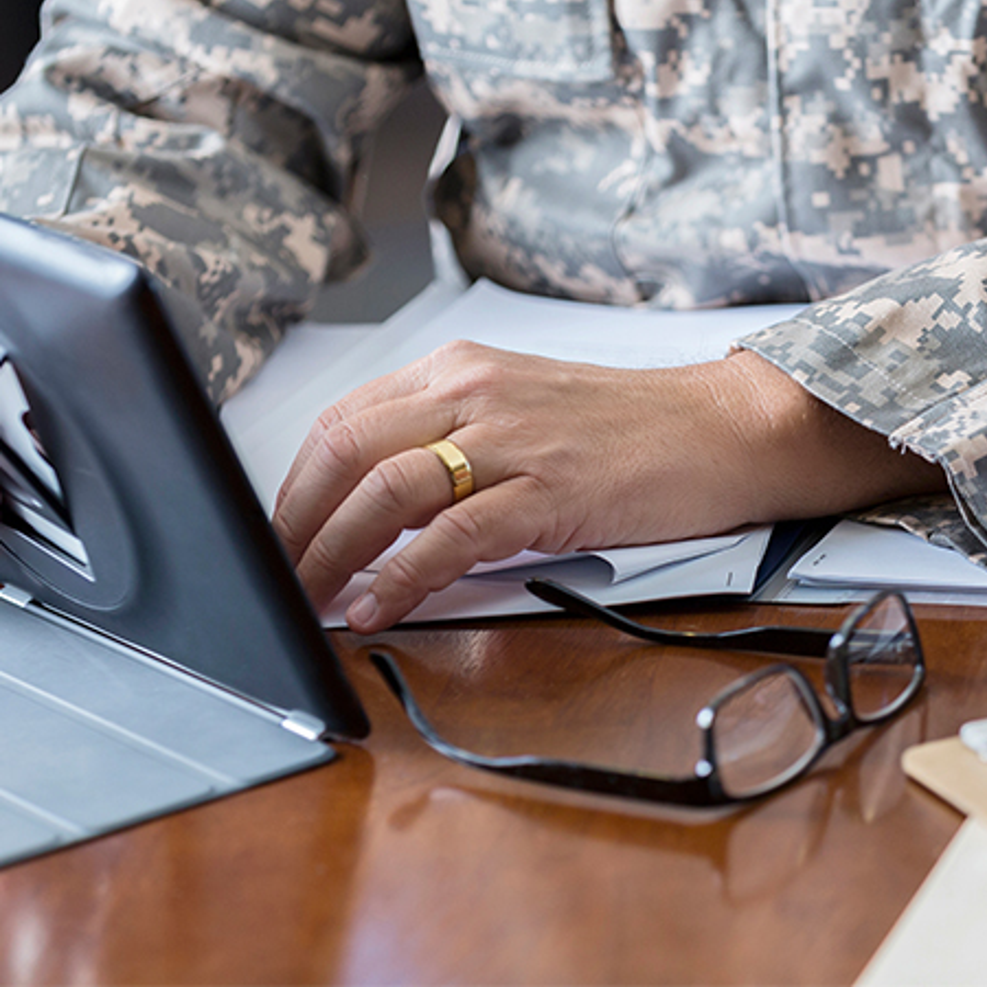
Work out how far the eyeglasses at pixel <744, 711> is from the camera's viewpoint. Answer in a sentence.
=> The range from the camera to the eyeglasses at pixel <744, 711> is 708 millimeters.
